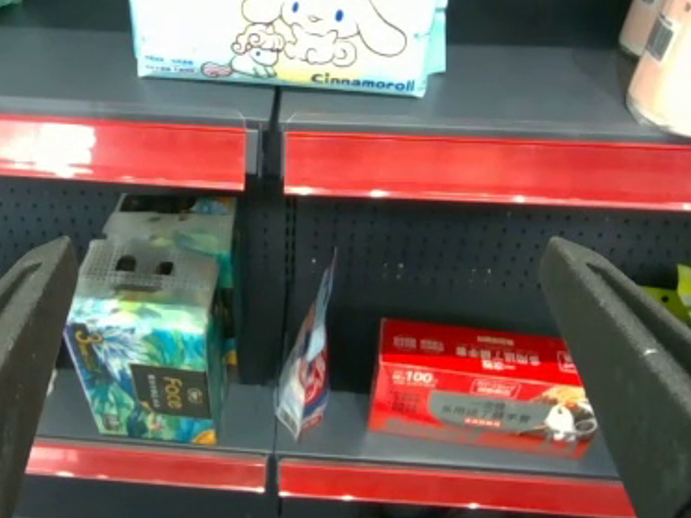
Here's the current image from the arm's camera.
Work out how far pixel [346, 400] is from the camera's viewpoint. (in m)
Looks like 0.721 metres.

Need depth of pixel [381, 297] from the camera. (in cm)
Pixel [381, 297] sits about 84.9 centimetres away.

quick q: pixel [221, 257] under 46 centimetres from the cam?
nope

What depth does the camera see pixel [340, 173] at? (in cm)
That's 39.4 centimetres.

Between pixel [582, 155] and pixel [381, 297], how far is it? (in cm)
About 47.2 centimetres apart.

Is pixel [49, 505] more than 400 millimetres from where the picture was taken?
yep

